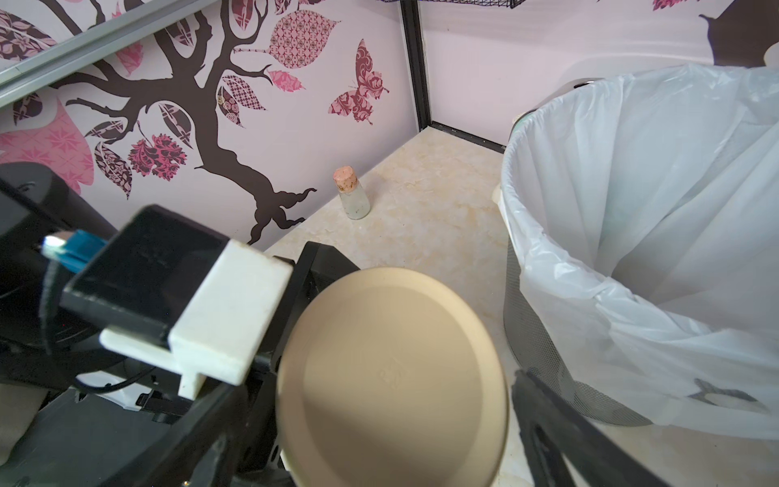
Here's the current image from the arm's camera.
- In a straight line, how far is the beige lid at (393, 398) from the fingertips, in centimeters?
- Around 0.5 cm to the beige lid at (393, 398).
